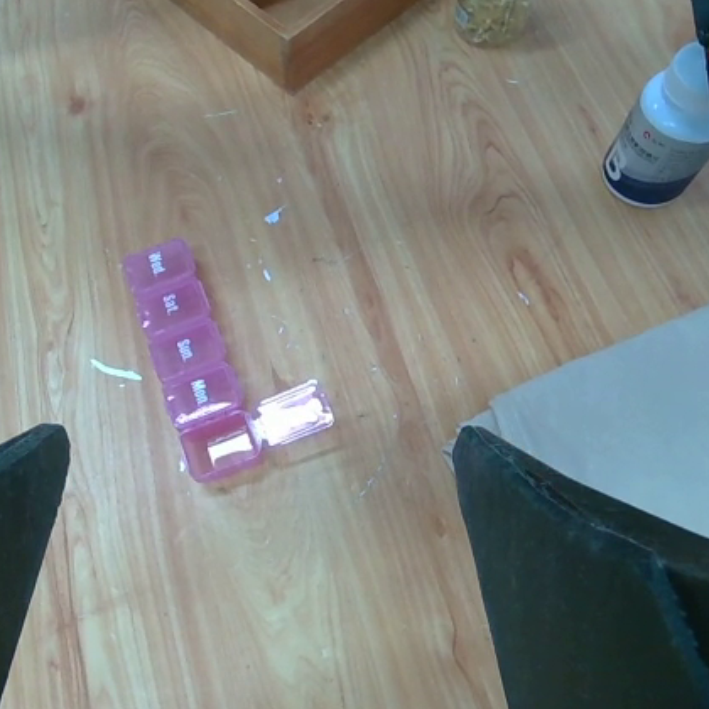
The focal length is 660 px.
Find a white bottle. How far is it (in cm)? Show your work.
Location: (669, 137)
Edges: (638, 104), (706, 159)
Size in the image = √((706 − 638)² + (159 − 104)²) = 87 px
Physical size ≈ 4.9 cm
Depth = focal length × physical size ÷ size in the image = 660 × 4.9 ÷ 87 = 37.2 cm
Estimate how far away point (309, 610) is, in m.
0.33
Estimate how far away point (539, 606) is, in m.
0.10
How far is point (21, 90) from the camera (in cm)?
47.4
